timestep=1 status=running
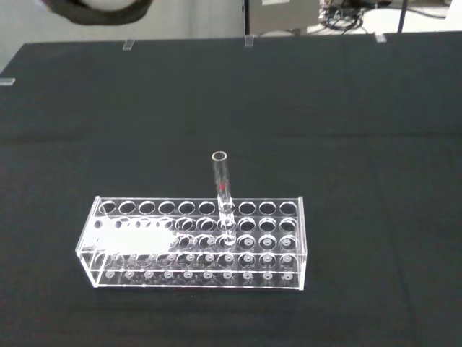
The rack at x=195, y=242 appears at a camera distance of 51.9 centimetres.
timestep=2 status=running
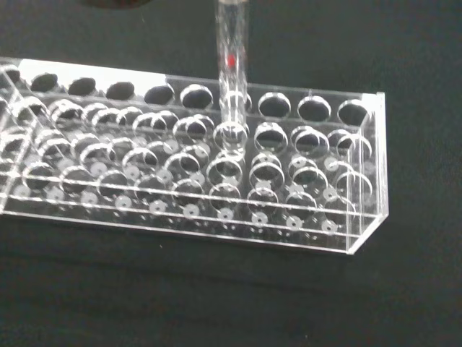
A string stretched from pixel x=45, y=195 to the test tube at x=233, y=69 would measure 16.1 centimetres.
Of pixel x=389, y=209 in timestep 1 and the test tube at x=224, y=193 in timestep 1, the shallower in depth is the test tube at x=224, y=193 in timestep 1.
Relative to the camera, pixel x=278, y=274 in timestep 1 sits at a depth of 52.5 centimetres.
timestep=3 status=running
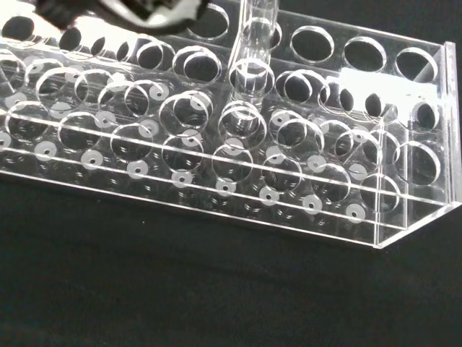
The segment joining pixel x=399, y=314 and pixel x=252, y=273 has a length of 7.8 centimetres.
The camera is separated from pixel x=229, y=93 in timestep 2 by 26.6 centimetres.
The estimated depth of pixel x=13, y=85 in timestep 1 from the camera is 85.6 centimetres.
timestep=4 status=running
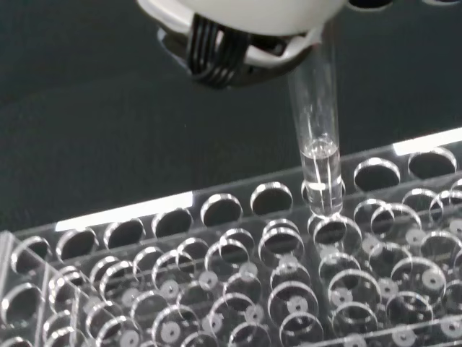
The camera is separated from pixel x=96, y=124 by 36.9 centimetres.
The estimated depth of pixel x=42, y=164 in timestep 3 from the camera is 23.1 centimetres.
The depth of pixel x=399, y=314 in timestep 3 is 22.7 centimetres.
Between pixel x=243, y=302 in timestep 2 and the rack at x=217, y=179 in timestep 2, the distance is 8.4 centimetres.
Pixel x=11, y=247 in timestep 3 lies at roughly 21.5 centimetres from the camera.
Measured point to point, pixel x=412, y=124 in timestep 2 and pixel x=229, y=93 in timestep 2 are 16.3 centimetres apart.
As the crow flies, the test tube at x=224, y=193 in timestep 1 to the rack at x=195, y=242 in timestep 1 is 6.8 centimetres.
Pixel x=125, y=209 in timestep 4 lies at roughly 31.0 centimetres from the camera.
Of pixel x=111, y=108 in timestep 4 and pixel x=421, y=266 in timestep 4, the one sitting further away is pixel x=111, y=108 in timestep 4.
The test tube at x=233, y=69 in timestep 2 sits 25.2 centimetres from the camera.
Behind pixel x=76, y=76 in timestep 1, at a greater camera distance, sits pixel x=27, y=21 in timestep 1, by 48.2 centimetres.
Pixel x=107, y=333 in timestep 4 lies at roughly 25.6 centimetres from the camera.
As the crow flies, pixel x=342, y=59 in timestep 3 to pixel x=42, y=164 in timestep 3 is 15.9 centimetres.
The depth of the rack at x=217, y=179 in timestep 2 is 30.9 centimetres.
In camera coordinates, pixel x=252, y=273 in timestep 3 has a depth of 22.5 centimetres.
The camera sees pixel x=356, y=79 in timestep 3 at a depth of 20.7 centimetres.
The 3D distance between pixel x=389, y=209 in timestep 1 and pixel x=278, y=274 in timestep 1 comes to 18.3 centimetres.
